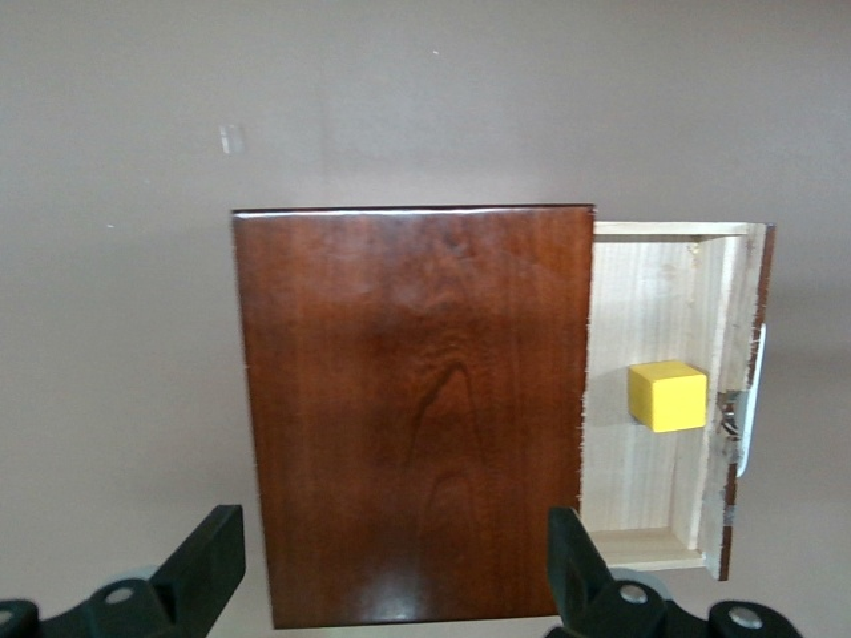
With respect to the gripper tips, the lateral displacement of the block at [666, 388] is 21.6 centimeters right.
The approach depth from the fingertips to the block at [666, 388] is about 28.2 centimeters.
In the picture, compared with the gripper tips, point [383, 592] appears lower.
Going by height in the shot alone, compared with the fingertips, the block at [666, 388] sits higher.
